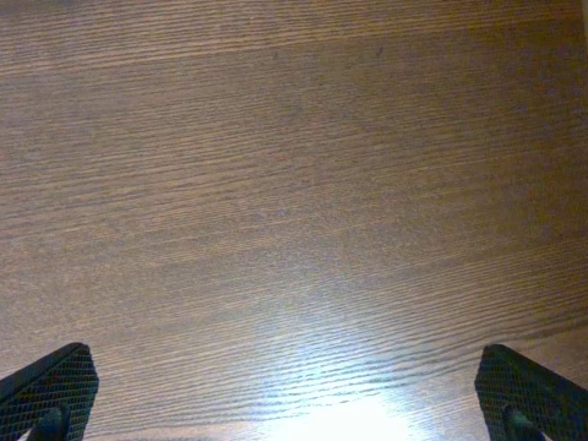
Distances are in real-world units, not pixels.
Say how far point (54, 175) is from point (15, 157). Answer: 0.026 metres
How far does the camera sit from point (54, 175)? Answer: 0.259 metres
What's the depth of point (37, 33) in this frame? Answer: 0.254 metres
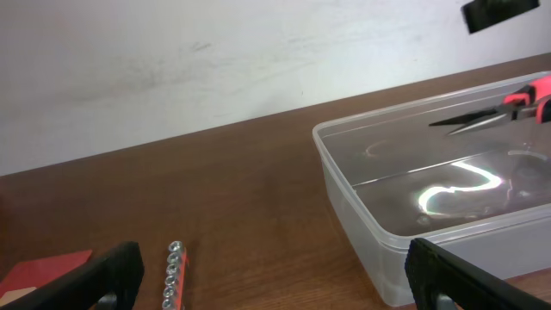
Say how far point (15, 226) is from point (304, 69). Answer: 0.575 metres
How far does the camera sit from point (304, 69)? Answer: 0.596 metres
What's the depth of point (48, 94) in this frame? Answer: 0.534 metres
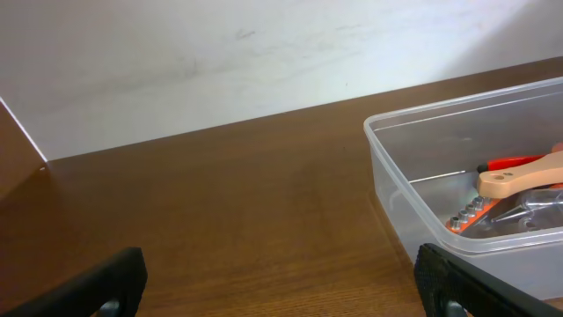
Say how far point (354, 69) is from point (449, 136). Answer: 0.302 metres
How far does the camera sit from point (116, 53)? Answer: 0.541 metres
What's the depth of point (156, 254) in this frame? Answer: 0.343 metres
